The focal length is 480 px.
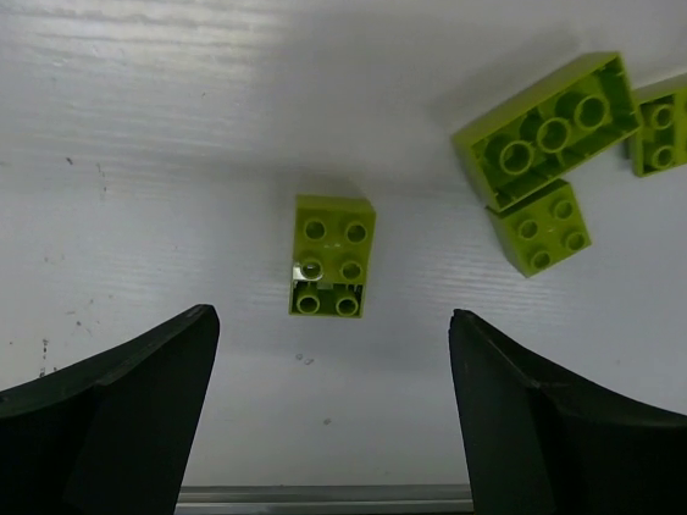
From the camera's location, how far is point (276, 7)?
0.578ft

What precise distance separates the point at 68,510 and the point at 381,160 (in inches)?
6.35

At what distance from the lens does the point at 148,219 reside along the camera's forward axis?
200mm

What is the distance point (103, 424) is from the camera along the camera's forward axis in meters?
0.082

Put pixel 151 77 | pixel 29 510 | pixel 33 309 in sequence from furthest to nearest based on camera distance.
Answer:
pixel 33 309 → pixel 151 77 → pixel 29 510

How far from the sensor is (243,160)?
0.195 m

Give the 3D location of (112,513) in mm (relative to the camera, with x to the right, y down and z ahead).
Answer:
(-42, 47, 86)

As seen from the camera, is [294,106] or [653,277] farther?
[653,277]

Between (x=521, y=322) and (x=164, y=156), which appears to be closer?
(x=164, y=156)

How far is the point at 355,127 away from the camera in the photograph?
19.5 cm

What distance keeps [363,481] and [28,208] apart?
0.215 metres

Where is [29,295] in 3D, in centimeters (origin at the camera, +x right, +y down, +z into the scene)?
(-13.7, 1.7, 20.8)

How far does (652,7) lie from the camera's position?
189mm

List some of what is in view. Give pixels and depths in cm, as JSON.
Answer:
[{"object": "small lime brick", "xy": [542, 223], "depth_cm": 19.7}]

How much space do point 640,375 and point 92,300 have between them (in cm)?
28.2

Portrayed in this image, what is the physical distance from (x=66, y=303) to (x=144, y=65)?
0.108 m

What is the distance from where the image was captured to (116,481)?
0.087m

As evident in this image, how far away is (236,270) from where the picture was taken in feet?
0.698
